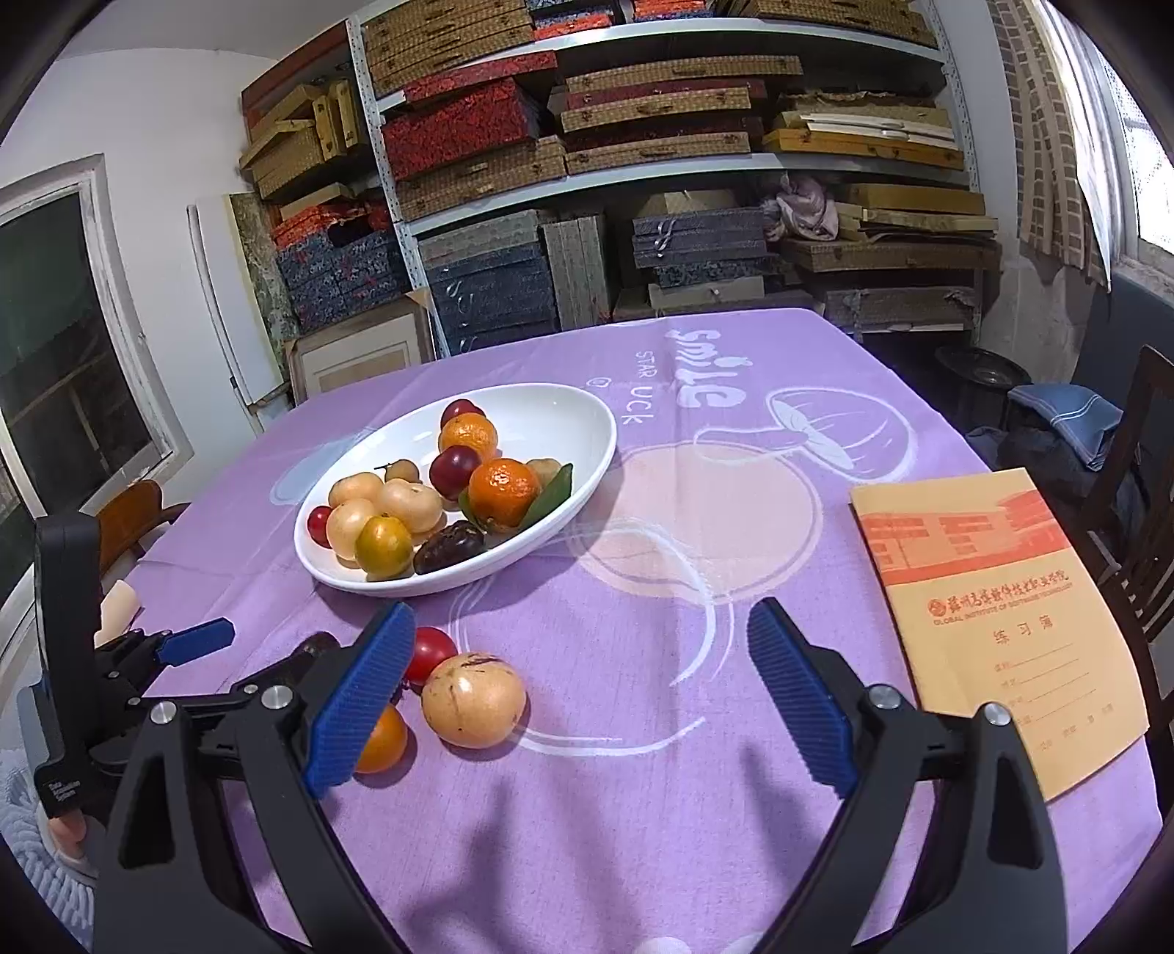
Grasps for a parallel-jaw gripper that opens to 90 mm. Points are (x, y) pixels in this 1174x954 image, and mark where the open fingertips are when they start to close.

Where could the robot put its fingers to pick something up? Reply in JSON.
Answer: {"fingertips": [[424, 753], [539, 668]]}

